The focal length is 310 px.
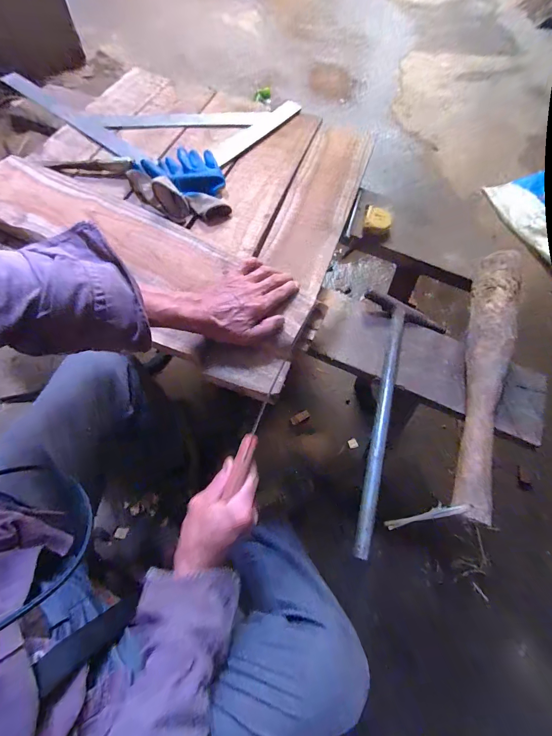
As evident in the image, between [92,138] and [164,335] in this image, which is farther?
[92,138]

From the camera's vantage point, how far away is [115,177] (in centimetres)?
62.5

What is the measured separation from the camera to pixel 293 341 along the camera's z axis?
46.6cm

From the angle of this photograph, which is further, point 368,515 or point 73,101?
point 73,101

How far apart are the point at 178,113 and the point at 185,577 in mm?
893

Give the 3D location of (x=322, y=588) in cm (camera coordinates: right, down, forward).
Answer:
(7.8, 36.7, 51.9)

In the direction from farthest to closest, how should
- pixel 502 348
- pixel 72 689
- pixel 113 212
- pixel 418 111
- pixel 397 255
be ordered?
1. pixel 418 111
2. pixel 397 255
3. pixel 113 212
4. pixel 502 348
5. pixel 72 689

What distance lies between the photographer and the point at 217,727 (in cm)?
34.0

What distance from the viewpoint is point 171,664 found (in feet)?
0.99

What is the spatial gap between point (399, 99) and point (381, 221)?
1795 millimetres

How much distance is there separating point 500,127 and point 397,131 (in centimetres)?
54.9

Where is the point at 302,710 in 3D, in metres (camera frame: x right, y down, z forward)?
(0.030, 0.384, 0.350)

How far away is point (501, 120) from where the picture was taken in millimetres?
1665

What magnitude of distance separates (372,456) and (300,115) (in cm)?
78.3

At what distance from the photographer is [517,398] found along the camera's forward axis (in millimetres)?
525

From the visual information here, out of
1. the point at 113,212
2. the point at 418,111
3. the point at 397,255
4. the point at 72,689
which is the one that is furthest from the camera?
the point at 418,111

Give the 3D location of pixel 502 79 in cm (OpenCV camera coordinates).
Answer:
(129.9, -165.3, 179.0)

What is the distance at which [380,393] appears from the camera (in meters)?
0.49

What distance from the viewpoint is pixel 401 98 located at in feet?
6.00

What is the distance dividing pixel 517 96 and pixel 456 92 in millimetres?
326

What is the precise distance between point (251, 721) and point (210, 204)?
748 mm

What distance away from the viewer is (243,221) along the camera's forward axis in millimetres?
595
